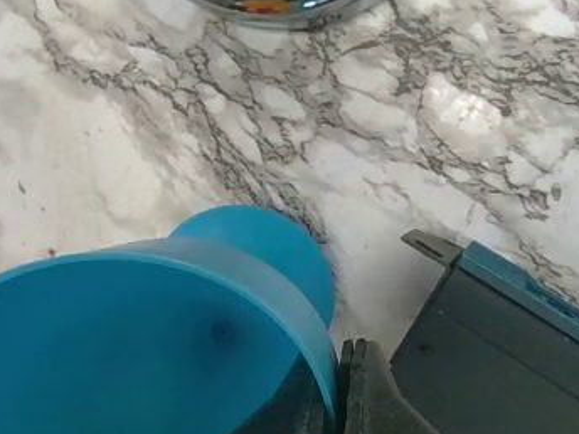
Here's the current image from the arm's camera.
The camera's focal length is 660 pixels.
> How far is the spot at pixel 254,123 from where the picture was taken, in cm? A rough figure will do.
28 cm
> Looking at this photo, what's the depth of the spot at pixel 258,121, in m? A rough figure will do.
0.28 m
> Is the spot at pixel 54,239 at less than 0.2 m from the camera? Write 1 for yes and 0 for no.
0
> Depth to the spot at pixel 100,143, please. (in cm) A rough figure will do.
31 cm
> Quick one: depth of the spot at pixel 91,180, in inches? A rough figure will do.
12 in
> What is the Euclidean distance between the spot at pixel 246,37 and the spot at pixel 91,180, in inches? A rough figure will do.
4 in
